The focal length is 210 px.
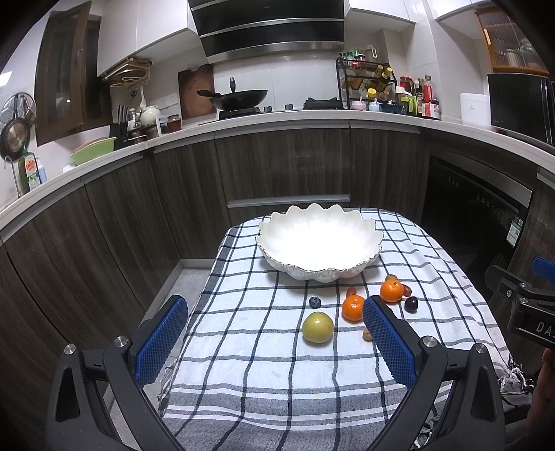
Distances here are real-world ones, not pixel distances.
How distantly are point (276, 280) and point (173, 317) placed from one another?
1.179 feet

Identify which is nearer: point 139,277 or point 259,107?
point 139,277

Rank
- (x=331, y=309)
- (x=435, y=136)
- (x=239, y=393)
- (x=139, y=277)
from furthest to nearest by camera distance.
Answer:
(x=139, y=277), (x=435, y=136), (x=331, y=309), (x=239, y=393)

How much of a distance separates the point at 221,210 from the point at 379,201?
0.79 m

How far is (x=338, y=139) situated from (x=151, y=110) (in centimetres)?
124.9

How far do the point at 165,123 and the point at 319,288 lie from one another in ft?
4.86

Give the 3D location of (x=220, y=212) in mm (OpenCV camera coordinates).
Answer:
(-274, -120, 1052)

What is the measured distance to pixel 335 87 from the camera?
1.12 metres

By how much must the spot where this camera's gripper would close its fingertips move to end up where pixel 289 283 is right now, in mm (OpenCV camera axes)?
(31, 63, 298)

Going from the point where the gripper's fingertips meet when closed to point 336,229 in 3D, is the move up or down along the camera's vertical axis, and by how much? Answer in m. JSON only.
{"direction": "up", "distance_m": 0.054}

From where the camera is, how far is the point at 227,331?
334 mm

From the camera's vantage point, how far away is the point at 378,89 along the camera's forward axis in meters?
0.96

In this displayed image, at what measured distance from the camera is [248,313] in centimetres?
36.8

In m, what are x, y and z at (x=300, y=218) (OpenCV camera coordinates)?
(0.073, -0.049, 0.586)

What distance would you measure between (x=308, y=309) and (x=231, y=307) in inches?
5.72

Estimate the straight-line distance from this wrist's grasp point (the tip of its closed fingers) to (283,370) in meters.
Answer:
0.21

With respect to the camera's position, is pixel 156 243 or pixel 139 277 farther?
pixel 156 243

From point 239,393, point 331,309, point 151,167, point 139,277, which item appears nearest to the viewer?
point 239,393

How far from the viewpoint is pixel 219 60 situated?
1017 millimetres

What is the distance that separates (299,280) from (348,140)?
27.00 inches

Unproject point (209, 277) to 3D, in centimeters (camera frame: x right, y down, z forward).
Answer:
(-14.6, 9.1, 45.7)

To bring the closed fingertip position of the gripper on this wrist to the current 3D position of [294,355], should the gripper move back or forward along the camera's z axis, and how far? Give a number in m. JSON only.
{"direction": "forward", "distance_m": 0.154}

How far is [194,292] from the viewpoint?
1.11 meters

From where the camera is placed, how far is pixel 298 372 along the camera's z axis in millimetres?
258

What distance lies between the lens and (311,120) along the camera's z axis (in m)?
0.79

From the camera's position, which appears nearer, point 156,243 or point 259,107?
point 156,243

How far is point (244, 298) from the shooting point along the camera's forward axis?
401 millimetres
